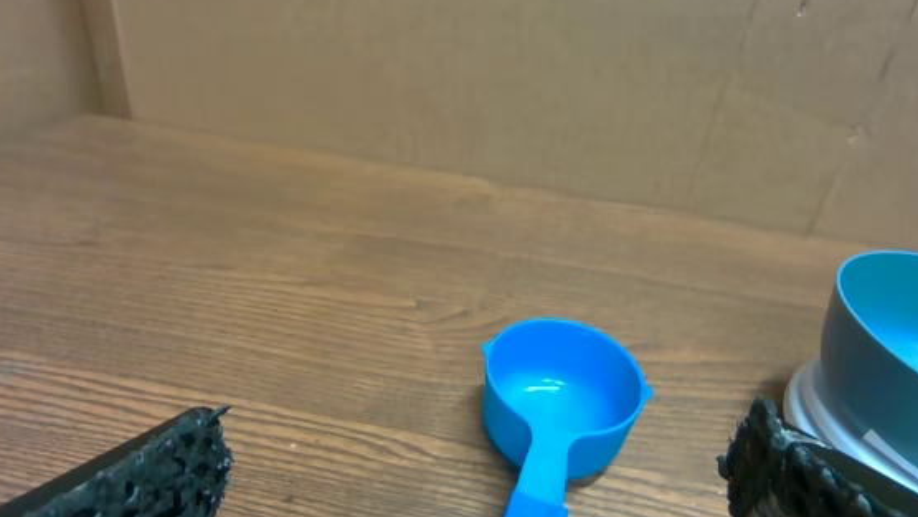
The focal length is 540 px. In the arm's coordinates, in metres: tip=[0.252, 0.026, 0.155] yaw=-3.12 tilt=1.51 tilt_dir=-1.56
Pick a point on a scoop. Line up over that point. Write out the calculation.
Scoop: at (567, 388)
Going straight down, the gripper lands: below the image
Error right in the image: about 0.071 m
Error up in the image: about 0.179 m
Image right, in the arm's axes = (cos(yaw), sin(yaw)) = (cos(-3.12), sin(-3.12)) = (-1.000, -0.022)
Image up, in the arm's axes = (-sin(yaw), cos(yaw)) = (0.022, -1.000)
Move = error right * image right + error up * image up = 0.071 * (-1.000, -0.022) + 0.179 * (0.022, -1.000) = (-0.067, -0.181) m
New position = tip + move = (0.252, 0.026) + (-0.067, -0.181) = (0.185, -0.155) m
Distance to move = sqrt((-0.067)^2 + (-0.181)^2) = 0.193 m
Lined up before moving (within 0.02 m)? 0.193 >= 0.02, so no
